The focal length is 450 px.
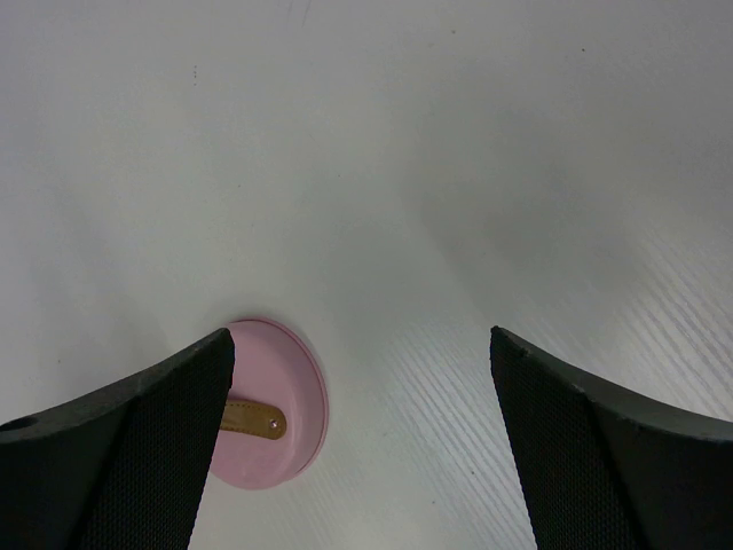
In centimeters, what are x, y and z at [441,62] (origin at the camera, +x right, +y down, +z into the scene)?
(4.1, -11.3, 23.6)

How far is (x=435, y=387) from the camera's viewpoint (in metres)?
0.24

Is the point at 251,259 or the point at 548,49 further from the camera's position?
the point at 251,259

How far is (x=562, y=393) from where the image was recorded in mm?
94

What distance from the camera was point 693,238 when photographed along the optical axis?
190 mm

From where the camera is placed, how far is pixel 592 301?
0.21 metres

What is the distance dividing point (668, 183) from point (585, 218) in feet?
0.12

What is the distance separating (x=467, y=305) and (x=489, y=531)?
0.12 m

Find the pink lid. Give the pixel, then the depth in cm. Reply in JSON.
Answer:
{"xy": [269, 401], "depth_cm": 26.3}

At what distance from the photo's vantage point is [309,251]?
276 mm

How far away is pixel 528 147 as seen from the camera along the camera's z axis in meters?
0.22

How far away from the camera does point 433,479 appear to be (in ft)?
0.80

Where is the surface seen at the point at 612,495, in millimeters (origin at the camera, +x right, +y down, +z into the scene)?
(42, 37, 76)

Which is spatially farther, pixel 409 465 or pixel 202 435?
pixel 409 465

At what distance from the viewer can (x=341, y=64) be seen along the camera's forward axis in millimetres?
263

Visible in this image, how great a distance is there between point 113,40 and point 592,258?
383 mm

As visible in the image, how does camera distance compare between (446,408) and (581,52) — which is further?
(446,408)

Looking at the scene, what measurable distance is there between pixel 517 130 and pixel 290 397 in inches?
7.42
